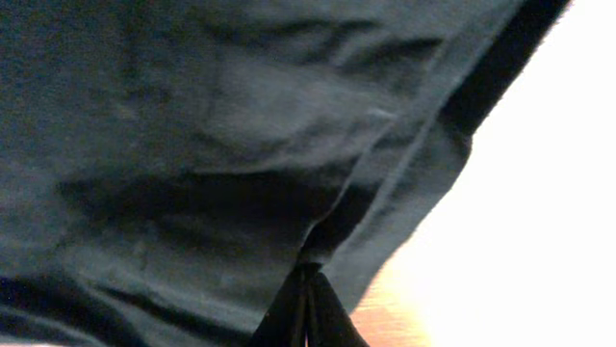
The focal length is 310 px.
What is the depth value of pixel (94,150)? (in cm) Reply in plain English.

10.7 cm or so.

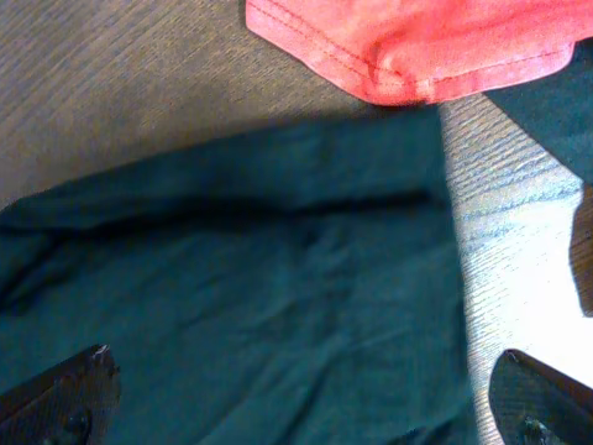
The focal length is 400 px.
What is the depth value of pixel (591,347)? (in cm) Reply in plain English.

18.4 cm or so.

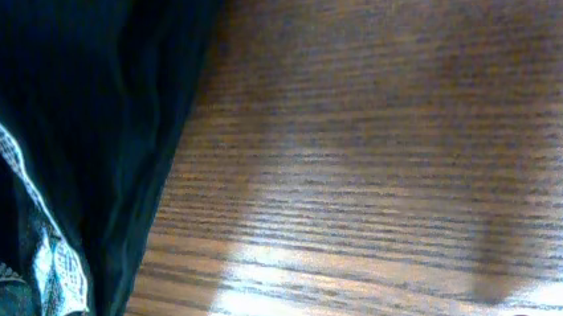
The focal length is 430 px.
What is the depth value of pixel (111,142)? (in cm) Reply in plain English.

12.8 cm or so.

